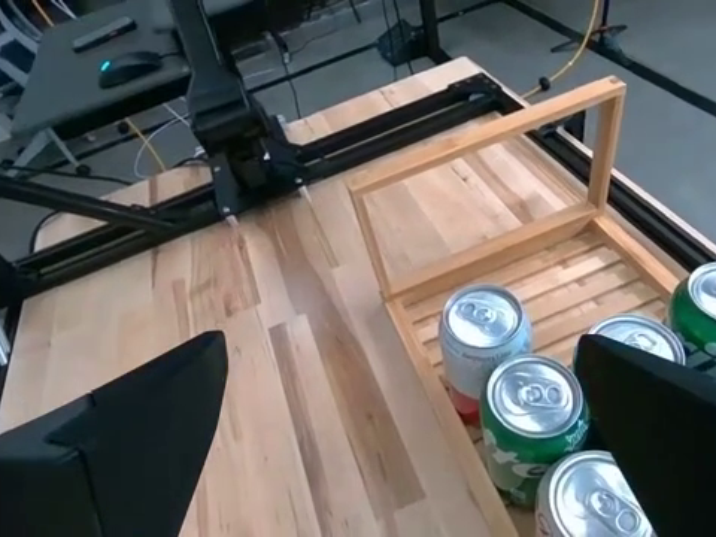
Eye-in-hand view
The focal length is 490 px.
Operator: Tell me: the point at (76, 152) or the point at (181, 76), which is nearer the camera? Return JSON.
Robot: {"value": "point at (181, 76)"}
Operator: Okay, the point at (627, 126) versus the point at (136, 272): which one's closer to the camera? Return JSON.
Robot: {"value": "point at (136, 272)"}
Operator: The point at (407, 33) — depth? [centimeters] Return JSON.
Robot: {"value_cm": 265}
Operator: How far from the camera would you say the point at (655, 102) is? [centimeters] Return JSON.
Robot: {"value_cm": 193}
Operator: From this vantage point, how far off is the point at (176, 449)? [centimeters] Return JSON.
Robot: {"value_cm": 8}
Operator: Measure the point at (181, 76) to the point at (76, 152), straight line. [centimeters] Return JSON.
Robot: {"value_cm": 229}
